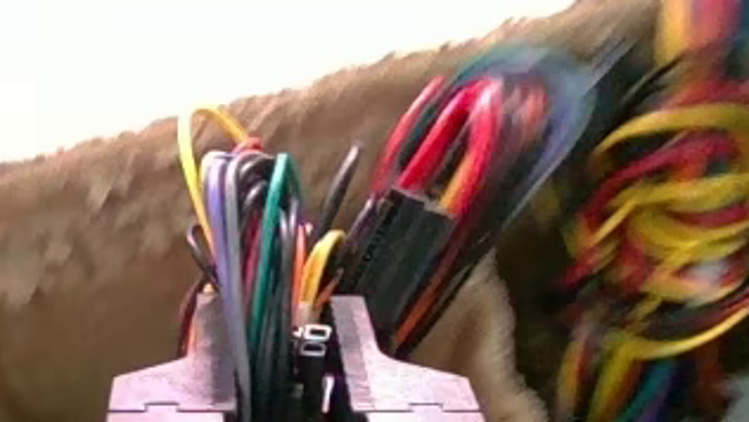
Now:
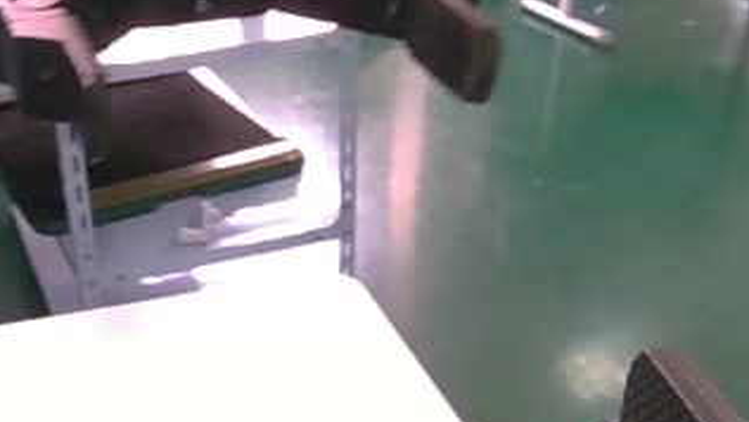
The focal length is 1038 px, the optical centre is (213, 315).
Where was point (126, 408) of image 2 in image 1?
out of view
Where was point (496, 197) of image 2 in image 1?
out of view
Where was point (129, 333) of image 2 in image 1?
out of view
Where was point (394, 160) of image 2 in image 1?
out of view
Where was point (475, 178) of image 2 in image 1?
out of view
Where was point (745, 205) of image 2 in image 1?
out of view
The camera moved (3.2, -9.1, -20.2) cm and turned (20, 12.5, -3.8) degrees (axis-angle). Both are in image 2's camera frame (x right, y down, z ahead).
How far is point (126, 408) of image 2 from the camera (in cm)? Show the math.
Same point in image 1: out of view, so can't triangulate
Estimated depth ≈ 99.9 cm
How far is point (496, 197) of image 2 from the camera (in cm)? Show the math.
Same point in image 1: out of view, so can't triangulate
Estimated depth ≈ 268.4 cm
